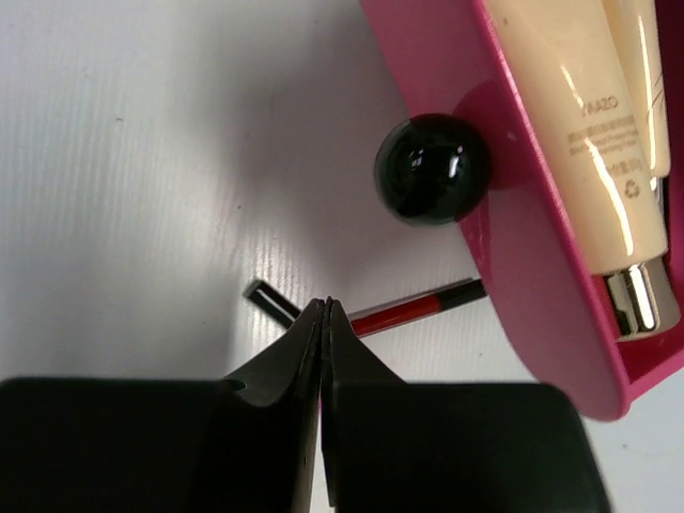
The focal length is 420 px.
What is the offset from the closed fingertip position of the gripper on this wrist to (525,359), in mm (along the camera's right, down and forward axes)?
(74, 19, 5)

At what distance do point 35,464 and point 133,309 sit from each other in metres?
0.199

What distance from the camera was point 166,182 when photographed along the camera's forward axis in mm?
215

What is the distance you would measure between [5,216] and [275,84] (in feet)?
0.484

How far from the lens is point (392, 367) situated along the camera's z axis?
26.3 centimetres

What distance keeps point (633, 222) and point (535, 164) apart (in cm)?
4.1

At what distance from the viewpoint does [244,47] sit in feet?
0.743

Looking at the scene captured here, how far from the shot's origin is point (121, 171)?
20.7cm

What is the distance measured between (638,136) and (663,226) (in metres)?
0.027

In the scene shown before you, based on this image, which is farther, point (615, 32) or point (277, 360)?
point (615, 32)

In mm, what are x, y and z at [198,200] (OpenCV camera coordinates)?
(-76, -33, 220)

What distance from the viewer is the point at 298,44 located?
237 millimetres

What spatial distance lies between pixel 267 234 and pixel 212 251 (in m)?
0.031

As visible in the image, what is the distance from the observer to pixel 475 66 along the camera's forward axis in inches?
4.02

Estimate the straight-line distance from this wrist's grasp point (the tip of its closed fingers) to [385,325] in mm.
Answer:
111

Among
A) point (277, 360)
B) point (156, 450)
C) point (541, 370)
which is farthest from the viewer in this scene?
point (541, 370)

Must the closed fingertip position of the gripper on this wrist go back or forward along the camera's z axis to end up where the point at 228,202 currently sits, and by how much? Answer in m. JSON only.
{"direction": "forward", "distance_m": 0.076}

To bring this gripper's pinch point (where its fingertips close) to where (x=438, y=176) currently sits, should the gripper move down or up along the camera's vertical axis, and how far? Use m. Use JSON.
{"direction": "up", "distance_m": 0.038}

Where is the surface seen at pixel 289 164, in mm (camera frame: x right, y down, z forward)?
(-30, -56, 237)

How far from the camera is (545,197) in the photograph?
3.95 inches

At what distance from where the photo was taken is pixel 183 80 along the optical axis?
21.6 cm

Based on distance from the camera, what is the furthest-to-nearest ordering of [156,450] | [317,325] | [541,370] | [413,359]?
[413,359]
[541,370]
[317,325]
[156,450]

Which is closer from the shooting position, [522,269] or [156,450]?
[156,450]

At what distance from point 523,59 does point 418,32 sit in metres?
0.031

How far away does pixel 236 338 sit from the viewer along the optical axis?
0.229 m

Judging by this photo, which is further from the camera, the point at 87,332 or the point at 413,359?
the point at 413,359

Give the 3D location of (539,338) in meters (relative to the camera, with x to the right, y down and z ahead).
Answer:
(0.065, 0.025, 0.136)
